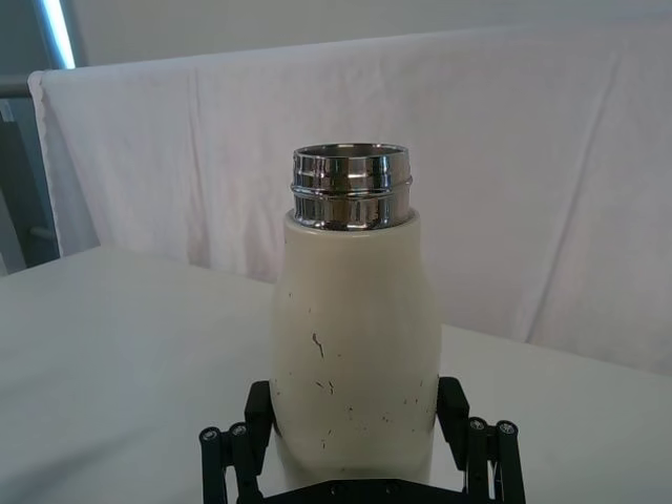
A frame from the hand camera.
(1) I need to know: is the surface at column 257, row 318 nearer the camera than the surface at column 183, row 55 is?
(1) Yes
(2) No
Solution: 1
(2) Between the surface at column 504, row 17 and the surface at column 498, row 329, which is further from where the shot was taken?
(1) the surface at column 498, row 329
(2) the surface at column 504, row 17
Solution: 2
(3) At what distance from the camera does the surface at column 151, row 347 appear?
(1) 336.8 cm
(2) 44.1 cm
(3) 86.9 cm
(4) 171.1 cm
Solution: 2
